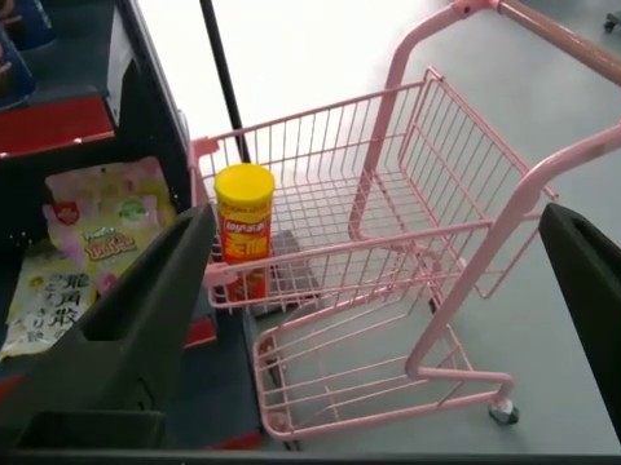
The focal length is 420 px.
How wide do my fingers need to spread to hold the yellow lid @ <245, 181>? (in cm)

6.7 cm

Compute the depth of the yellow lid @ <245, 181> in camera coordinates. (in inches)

19.4 in

